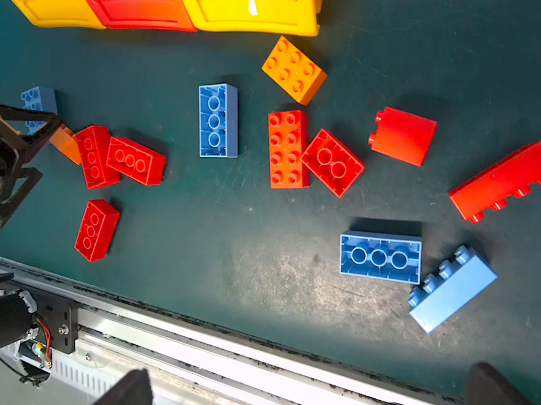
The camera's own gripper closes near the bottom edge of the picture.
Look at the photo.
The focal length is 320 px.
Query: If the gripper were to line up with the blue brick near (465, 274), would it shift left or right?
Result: right
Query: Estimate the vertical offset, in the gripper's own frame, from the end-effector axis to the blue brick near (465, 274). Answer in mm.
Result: 57 down
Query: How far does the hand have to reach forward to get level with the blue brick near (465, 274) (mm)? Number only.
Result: 118
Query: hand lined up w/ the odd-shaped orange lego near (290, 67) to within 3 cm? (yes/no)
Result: No.
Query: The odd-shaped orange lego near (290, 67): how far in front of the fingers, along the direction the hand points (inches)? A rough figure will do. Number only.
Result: 9
